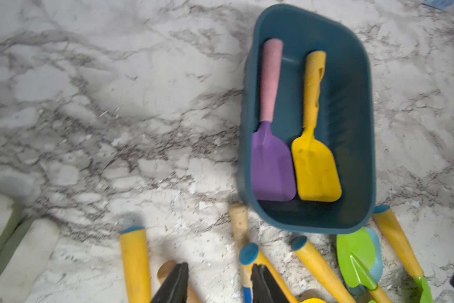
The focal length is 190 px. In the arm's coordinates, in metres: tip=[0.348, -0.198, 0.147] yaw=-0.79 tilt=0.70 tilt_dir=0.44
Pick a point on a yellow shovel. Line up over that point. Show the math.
Yellow shovel: at (316, 173)
Where the gripper would land: (188, 234)
Error right in the image ~ 0.174 m
Error up in the image ~ 0.072 m
Image right, in the arm's axes = (cos(yaw), sin(yaw)) = (cos(-0.79), sin(-0.79)) = (0.704, -0.710)
Image up, in the arm's axes = (-sin(yaw), cos(yaw)) = (0.710, 0.704)
Move = error right * image right + error up * image up = 0.174 * (0.704, -0.710) + 0.072 * (0.710, 0.704) = (0.174, -0.073) m
Goal = tip + move = (0.348, -0.198) + (0.174, -0.073) = (0.522, -0.271) m
Distance to move = sqrt(0.174**2 + (-0.073)**2) = 0.189 m
Already lined up (within 0.02 m)? 0.189 >= 0.02, so no
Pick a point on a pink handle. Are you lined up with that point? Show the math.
Pink handle: at (272, 47)
Where the gripper would land: (188, 234)
Error right in the image ~ 0.099 m
Error up in the image ~ 0.222 m
Image right, in the arm's axes = (cos(yaw), sin(yaw)) = (cos(-0.79), sin(-0.79)) = (0.704, -0.710)
Image up, in the arm's axes = (-sin(yaw), cos(yaw)) = (0.710, 0.704)
Move = error right * image right + error up * image up = 0.099 * (0.704, -0.710) + 0.222 * (0.710, 0.704) = (0.227, 0.086) m
Goal = tip + move = (0.348, -0.198) + (0.227, 0.086) = (0.575, -0.112) m
Distance to move = sqrt(0.227**2 + 0.086**2) = 0.243 m
Lined up (within 0.02 m)? 0.243 >= 0.02, so no
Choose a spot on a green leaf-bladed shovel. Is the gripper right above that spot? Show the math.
Green leaf-bladed shovel: at (357, 253)
Where the gripper would land: (188, 234)
Error right in the image ~ 0.234 m
Error up in the image ~ -0.031 m
Image right, in the arm's axes = (cos(yaw), sin(yaw)) = (cos(-0.79), sin(-0.79)) = (0.704, -0.710)
Image up, in the arm's axes = (-sin(yaw), cos(yaw)) = (0.710, 0.704)
Move = error right * image right + error up * image up = 0.234 * (0.704, -0.710) + (-0.031) * (0.710, 0.704) = (0.143, -0.188) m
Goal = tip + move = (0.348, -0.198) + (0.143, -0.188) = (0.491, -0.386) m
Distance to move = sqrt(0.143**2 + (-0.188)**2) = 0.236 m
Lined up (within 0.02 m)? 0.236 >= 0.02, so no
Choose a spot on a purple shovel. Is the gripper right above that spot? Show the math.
Purple shovel: at (272, 167)
Where the gripper would land: (188, 234)
Error right in the image ~ 0.107 m
Error up in the image ~ 0.078 m
Image right, in the arm's axes = (cos(yaw), sin(yaw)) = (cos(-0.79), sin(-0.79)) = (0.704, -0.710)
Image up, in the arm's axes = (-sin(yaw), cos(yaw)) = (0.710, 0.704)
Move = error right * image right + error up * image up = 0.107 * (0.704, -0.710) + 0.078 * (0.710, 0.704) = (0.131, -0.021) m
Goal = tip + move = (0.348, -0.198) + (0.131, -0.021) = (0.479, -0.219) m
Distance to move = sqrt(0.131**2 + (-0.021)**2) = 0.133 m
Lined up (within 0.02 m)? 0.133 >= 0.02, so no
